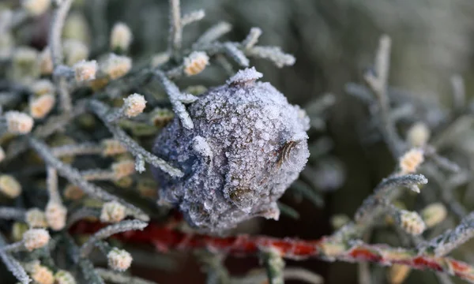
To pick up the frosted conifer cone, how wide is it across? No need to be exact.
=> About 2 centimetres.
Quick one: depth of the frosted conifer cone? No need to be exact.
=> About 10 centimetres.
